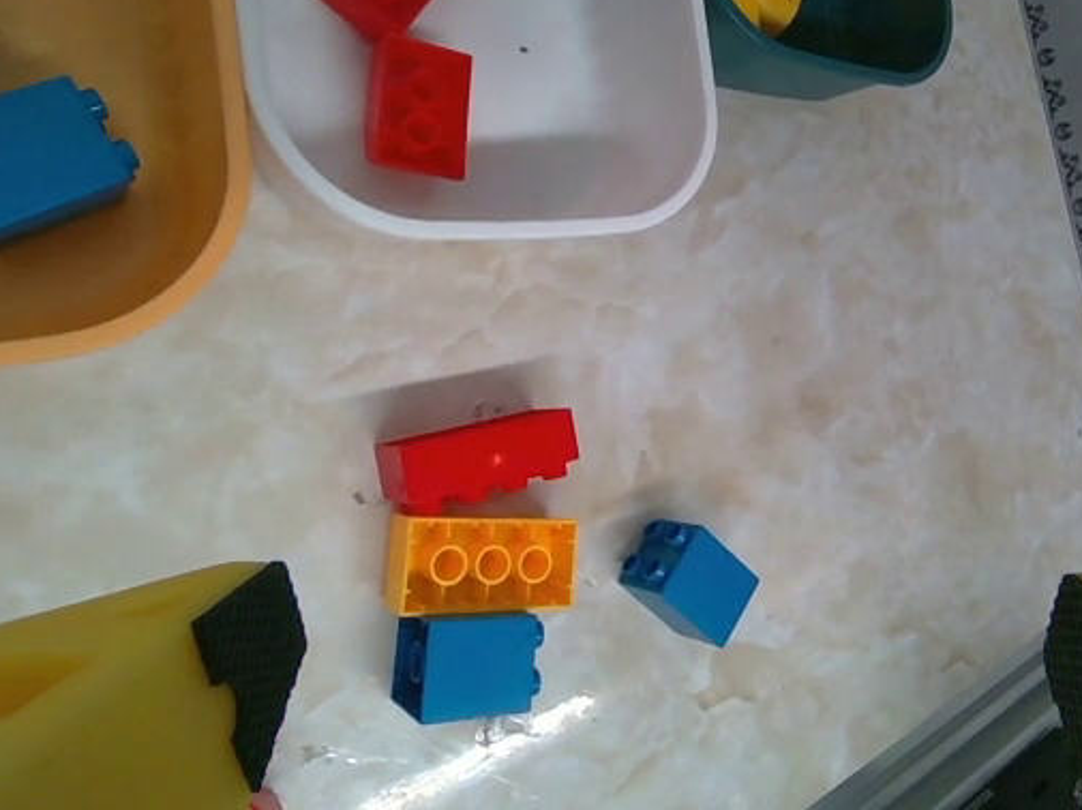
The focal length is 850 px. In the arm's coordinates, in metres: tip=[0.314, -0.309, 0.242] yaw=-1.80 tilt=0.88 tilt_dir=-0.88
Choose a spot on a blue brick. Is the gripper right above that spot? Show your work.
Blue brick: at (50, 157)
Going straight down, the gripper lands at: (261, 516)
Error right in the picture: about -0.070 m
Error up in the picture: about 0.096 m
Picture right, in the arm's axes = (cos(yaw), sin(yaw)) = (cos(-1.80), sin(-1.80)) = (-0.227, -0.974)
Picture up, in the arm's axes = (-sin(yaw), cos(yaw)) = (0.974, -0.227)
Move = error right * picture right + error up * picture up = -0.070 * (-0.227, -0.974) + 0.096 * (0.974, -0.227) = (0.109, 0.046) m
Goal = tip + move = (0.314, -0.309) + (0.109, 0.046) = (0.423, -0.263) m
Distance to move = sqrt(0.109^2 + 0.046^2) = 0.118 m
Lined up (within 0.02 m)? 0.118 >= 0.02, so no
